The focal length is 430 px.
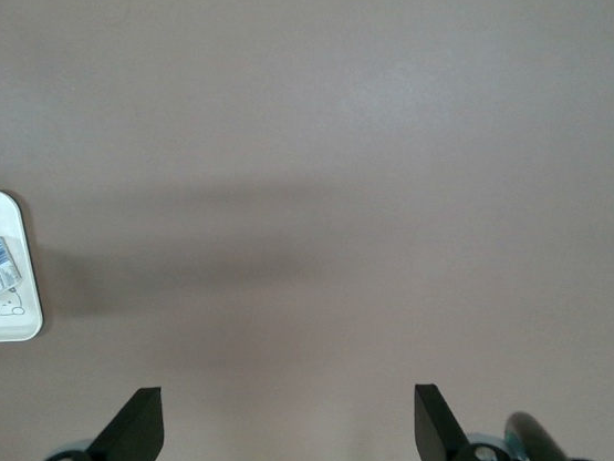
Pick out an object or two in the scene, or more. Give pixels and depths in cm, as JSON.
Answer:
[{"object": "tray", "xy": [29, 323], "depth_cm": 62.3}]

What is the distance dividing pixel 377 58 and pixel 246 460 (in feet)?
2.016

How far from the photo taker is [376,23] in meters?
0.517

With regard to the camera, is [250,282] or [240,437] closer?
[250,282]

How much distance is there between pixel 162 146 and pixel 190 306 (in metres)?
0.223

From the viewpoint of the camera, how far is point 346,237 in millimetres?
577

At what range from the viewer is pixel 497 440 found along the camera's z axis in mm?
127

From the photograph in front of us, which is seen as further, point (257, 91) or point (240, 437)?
point (240, 437)

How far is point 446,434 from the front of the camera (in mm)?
113

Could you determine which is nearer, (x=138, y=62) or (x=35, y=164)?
(x=138, y=62)

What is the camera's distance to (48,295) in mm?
619

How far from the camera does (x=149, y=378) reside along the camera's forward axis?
63.9 cm

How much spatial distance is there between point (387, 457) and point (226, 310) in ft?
1.106

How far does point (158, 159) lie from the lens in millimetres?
567

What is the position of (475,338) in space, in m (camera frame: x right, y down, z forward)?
(0.239, 0.153, 0.598)

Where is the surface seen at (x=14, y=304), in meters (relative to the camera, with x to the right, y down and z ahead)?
(-0.420, 0.106, 0.619)

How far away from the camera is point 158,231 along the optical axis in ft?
1.931

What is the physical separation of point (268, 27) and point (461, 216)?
34.3cm
